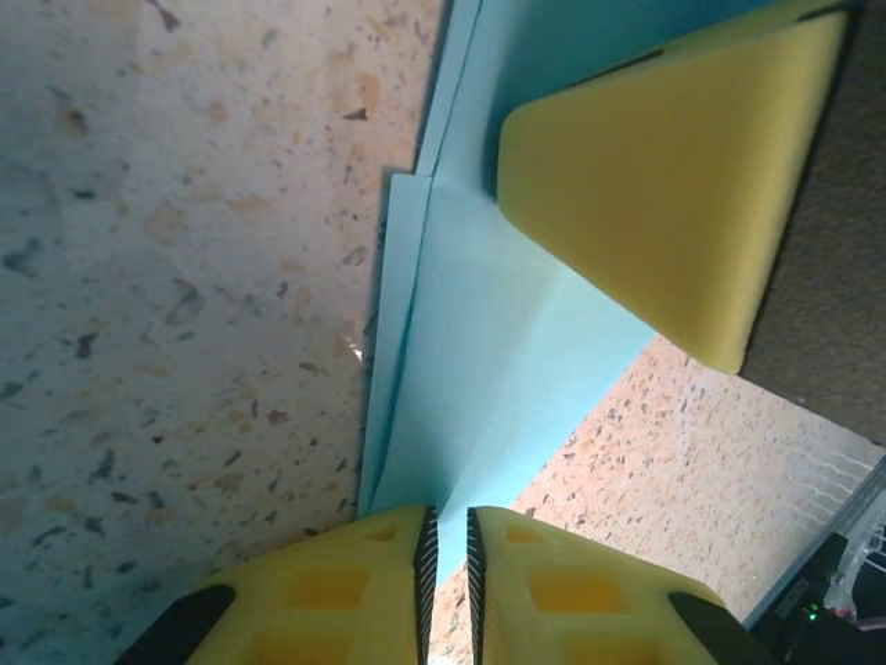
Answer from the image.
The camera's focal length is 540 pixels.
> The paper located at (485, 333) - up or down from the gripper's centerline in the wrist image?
To aim directly at the paper located at (485, 333), the end effector must shift, in its own camera frame, up.
